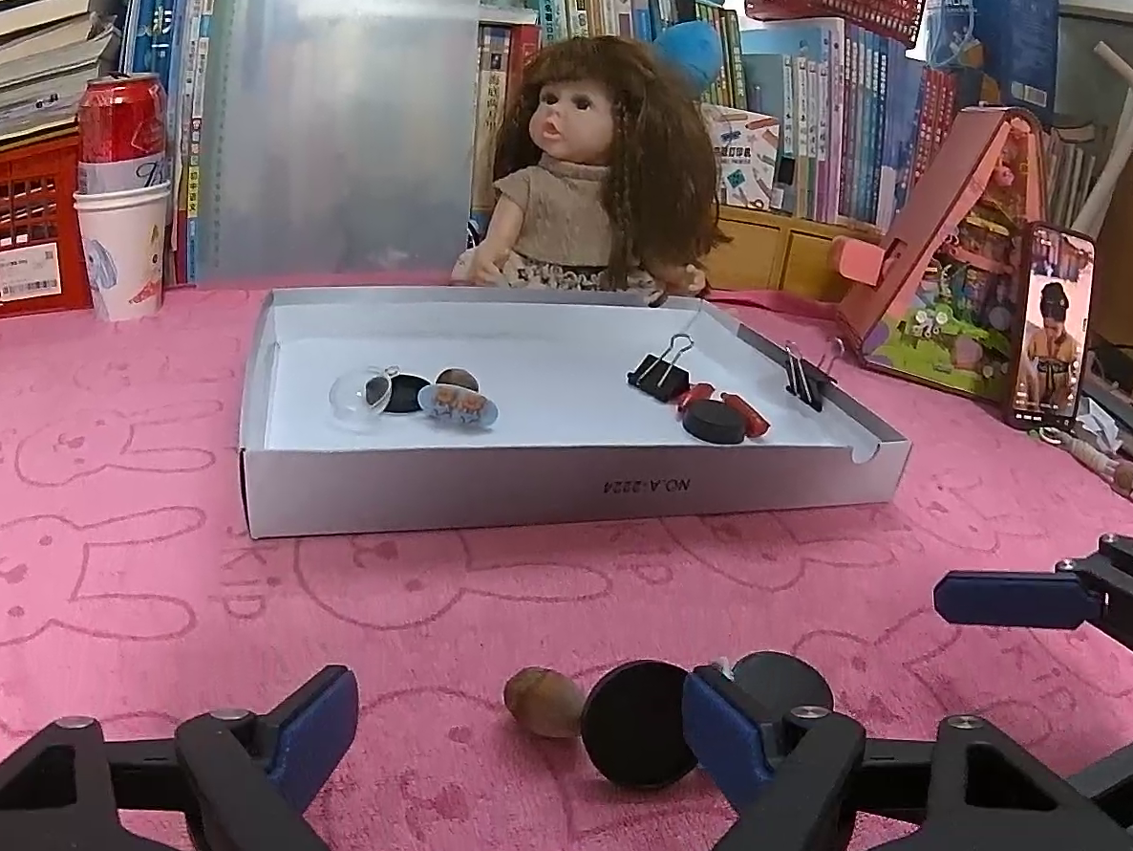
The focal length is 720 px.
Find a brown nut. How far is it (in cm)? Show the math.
Position in the image: (543, 704)
Edges: (537, 735), (549, 668)
Apparent size = √((549 - 537)² + (735 - 668)²) = 68 px
Physical size ≈ 1.8 cm
Depth = focal length · physical size / apparent size = 720 · 1.8 / 68 = 19.1 cm
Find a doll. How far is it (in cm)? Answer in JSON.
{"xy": [587, 181], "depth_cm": 49.8}
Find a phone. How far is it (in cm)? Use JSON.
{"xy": [1050, 328], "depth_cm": 44.3}
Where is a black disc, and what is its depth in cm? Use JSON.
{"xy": [641, 734], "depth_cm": 16.7}
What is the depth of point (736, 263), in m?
0.649
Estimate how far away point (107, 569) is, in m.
0.222
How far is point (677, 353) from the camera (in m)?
0.473
